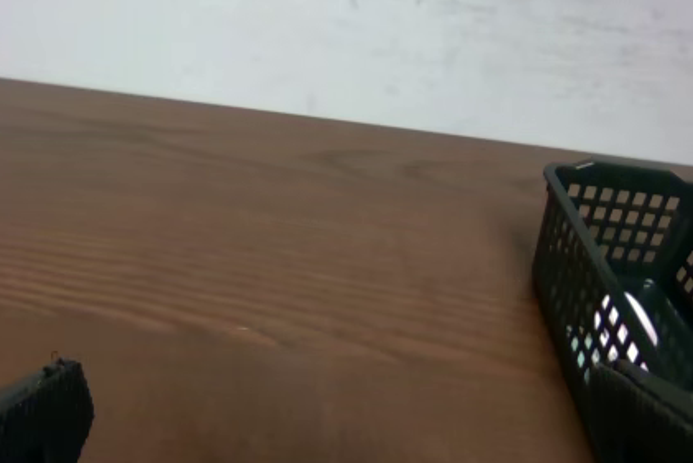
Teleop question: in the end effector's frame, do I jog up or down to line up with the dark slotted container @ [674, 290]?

down

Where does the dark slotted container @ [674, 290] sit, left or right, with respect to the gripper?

right

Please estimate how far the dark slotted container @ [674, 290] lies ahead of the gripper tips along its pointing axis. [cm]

25.2 cm

